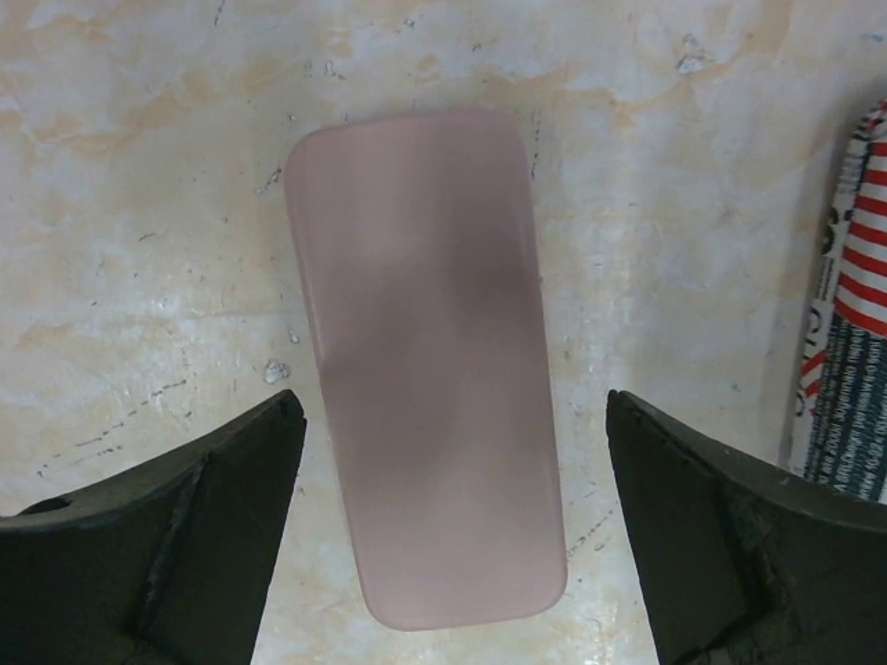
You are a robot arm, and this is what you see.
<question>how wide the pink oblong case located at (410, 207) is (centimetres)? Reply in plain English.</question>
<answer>To fit around the pink oblong case located at (410, 207), the fingers should spread 6.8 centimetres.</answer>
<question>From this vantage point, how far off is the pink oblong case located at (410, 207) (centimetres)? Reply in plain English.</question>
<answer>From where the picture was taken, the pink oblong case located at (410, 207) is about 15.1 centimetres away.</answer>
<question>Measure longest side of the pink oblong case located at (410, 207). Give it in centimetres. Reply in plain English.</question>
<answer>At full length, the pink oblong case located at (410, 207) measures close to 16.2 centimetres.</answer>
